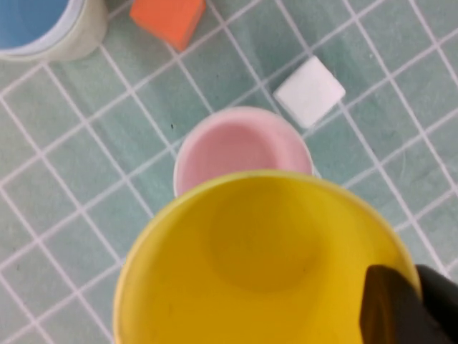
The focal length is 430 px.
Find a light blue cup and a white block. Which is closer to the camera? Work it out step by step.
Light blue cup: pixel (16, 29), depth ≈ 23.6 cm
White block: pixel (310, 92), depth ≈ 30.5 cm
Comparison: 23.6 < 30.5
Closer to the camera: light blue cup
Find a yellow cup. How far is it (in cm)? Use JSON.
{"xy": [287, 269], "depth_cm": 16.4}
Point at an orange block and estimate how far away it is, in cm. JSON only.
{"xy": [170, 19], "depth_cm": 28.9}
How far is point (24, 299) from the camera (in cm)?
35.0
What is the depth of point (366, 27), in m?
0.33
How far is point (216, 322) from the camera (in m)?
0.15
